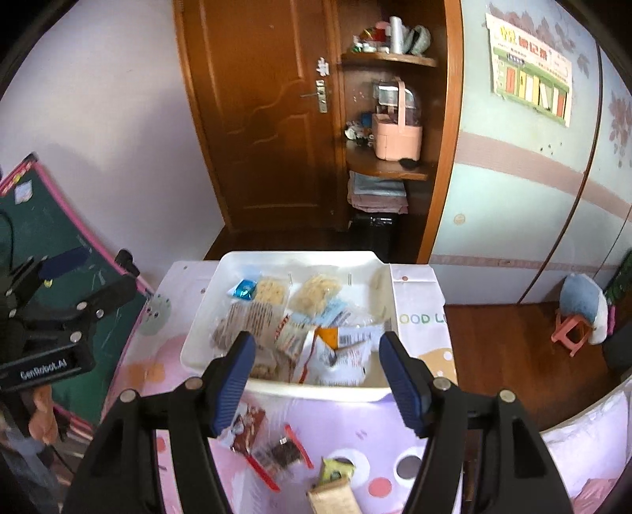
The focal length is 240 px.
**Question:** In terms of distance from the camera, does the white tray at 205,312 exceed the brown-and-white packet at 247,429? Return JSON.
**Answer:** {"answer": true}

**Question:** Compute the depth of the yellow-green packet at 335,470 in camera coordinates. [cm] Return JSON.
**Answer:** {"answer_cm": 24.0}

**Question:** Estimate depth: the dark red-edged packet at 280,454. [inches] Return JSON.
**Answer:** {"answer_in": 10.2}

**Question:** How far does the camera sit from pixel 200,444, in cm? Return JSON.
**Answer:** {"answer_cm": 4.8}

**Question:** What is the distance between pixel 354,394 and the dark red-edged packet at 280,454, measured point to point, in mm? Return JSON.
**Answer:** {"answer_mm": 137}

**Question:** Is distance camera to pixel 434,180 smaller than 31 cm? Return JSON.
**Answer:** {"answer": false}

